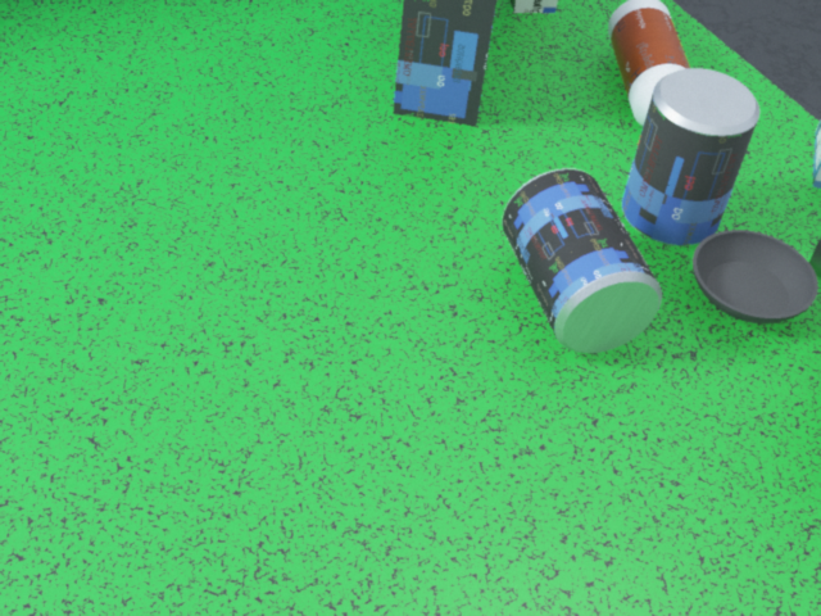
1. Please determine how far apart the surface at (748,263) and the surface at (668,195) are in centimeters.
~8.2cm
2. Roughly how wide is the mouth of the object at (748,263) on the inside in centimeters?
~8.2cm
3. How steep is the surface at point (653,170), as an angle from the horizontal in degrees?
~90 degrees
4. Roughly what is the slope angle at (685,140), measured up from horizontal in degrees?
~90 degrees
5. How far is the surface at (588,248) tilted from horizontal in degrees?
~17 degrees
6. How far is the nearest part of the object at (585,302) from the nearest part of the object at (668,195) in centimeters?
~3.5cm
